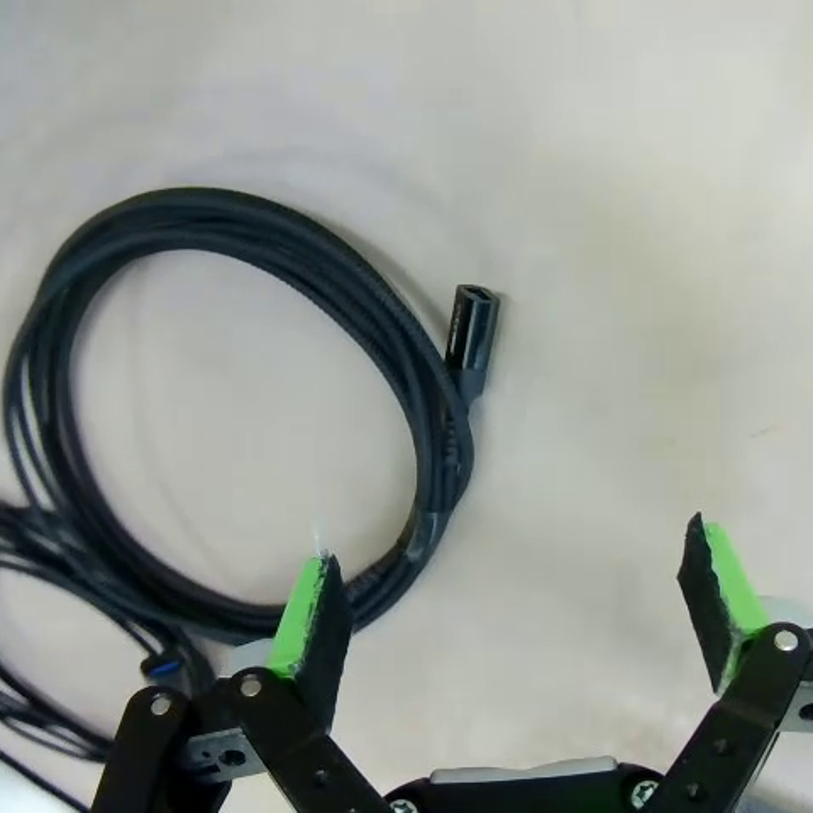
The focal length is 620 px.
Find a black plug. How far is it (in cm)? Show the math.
Pixel: (473, 331)
Edge pixels: (460, 395), (480, 287)
Span in pixels = √((480 − 460)² + (395 − 287)²) = 110 px
Physical span ≈ 3.3 cm
Distance = focal length × physical span / span in pixels = 620 × 3.3 / 110 = 18.6 cm
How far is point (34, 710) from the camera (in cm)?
27.0
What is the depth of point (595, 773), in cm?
7.6
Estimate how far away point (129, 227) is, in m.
0.167
